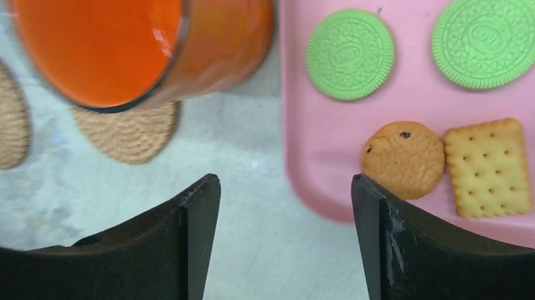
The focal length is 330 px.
> Estimate the physical length of the square cracker located at [486, 151] from the picture. In centimetres, please. Answer in a sentence.
The actual length of the square cracker located at [486, 151] is close to 4.6 cm.
